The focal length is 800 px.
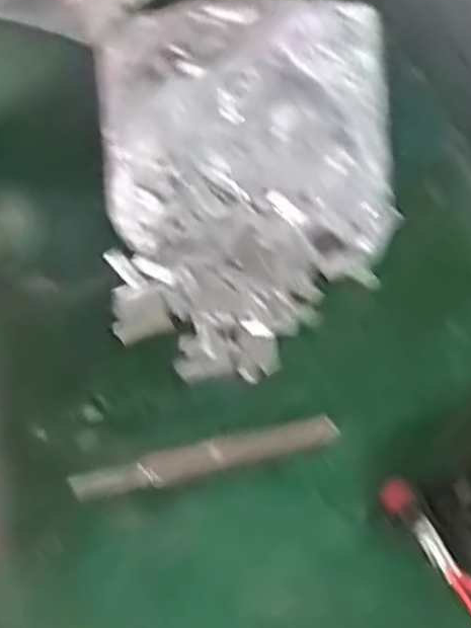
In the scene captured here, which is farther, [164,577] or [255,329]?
[255,329]

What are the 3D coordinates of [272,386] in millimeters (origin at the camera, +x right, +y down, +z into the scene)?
(18, 33, 391)

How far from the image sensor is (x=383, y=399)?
1.273 ft

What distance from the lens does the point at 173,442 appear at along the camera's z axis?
0.38 meters

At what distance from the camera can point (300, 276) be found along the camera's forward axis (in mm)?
415

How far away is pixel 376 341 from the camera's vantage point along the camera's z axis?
40.1 centimetres

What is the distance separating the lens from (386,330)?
1.325ft

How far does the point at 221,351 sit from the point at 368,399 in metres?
0.07

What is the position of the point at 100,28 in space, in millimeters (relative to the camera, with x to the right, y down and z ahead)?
(-85, -179, 482)

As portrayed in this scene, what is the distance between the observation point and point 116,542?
0.36 meters

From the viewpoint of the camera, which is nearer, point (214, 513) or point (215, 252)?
point (214, 513)

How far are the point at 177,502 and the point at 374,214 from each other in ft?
0.58

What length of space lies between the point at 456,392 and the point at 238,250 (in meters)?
0.13

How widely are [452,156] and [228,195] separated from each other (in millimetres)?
131

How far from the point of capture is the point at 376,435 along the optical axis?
14.94 inches

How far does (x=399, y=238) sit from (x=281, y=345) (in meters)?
0.09

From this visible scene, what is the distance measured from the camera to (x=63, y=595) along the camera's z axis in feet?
1.18

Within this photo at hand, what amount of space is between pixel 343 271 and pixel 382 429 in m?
0.08

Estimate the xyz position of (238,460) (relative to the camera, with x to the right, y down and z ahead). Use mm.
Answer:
(2, 64, 375)

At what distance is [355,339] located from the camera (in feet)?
1.32
